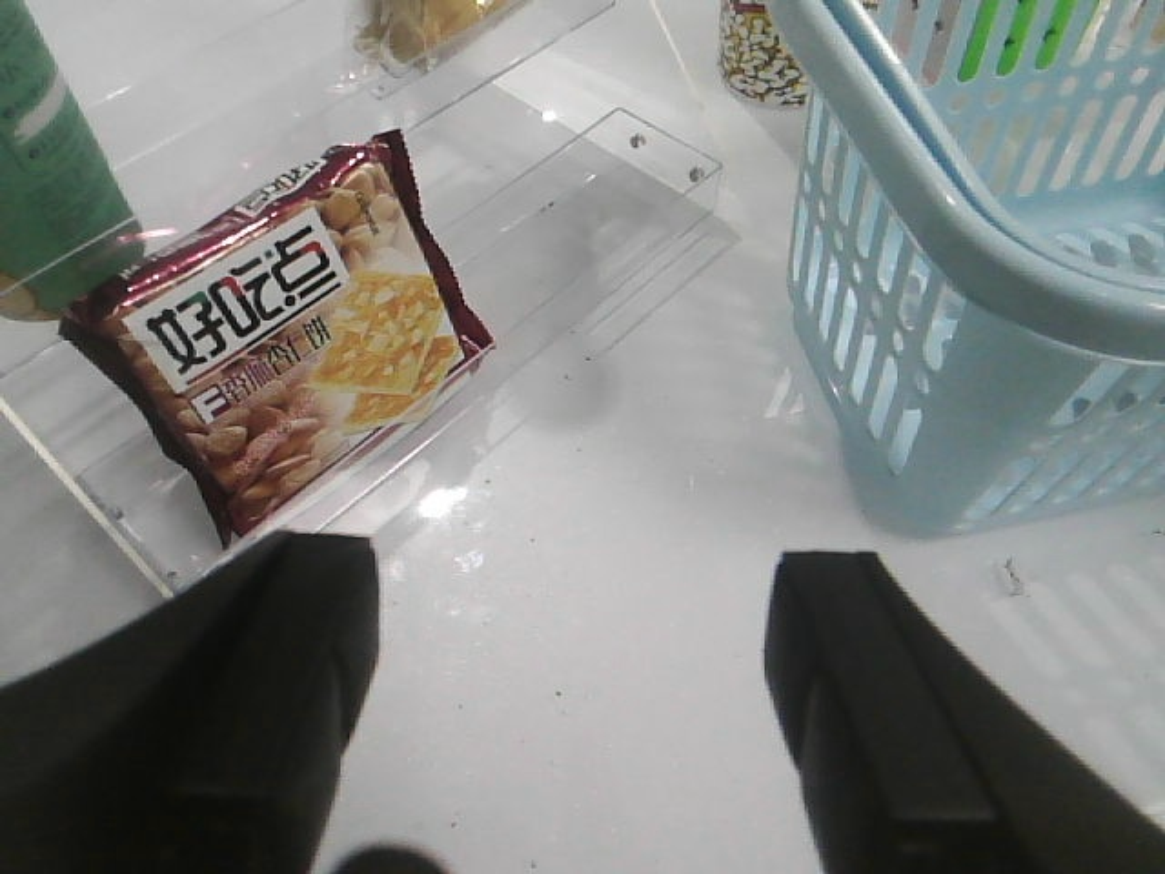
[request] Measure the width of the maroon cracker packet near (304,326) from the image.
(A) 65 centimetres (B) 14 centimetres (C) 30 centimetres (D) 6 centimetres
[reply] (B)
